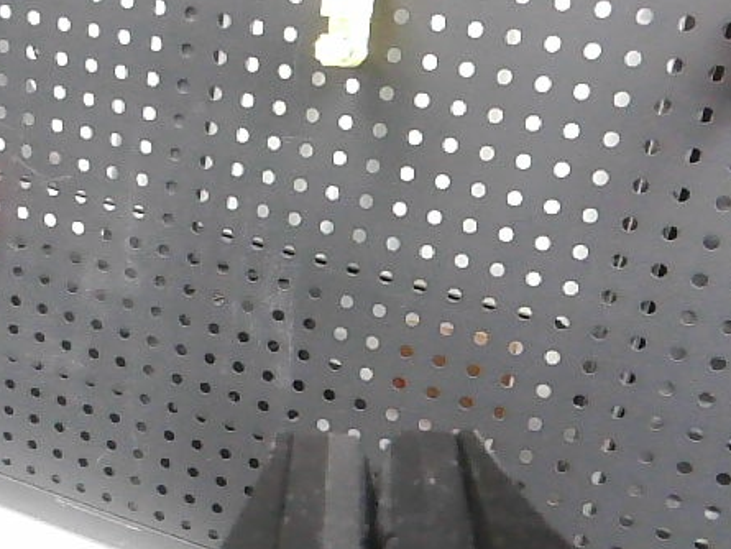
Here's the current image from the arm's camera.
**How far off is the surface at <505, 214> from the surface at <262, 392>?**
About 14.6 centimetres.

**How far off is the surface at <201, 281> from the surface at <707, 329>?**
About 22.7 centimetres.

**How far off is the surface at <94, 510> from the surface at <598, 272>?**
About 29.1 centimetres.

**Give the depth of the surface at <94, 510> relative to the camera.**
About 44.1 centimetres.

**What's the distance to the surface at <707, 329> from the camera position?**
About 33.4 centimetres.

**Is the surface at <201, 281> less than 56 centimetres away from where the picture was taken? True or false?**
True.

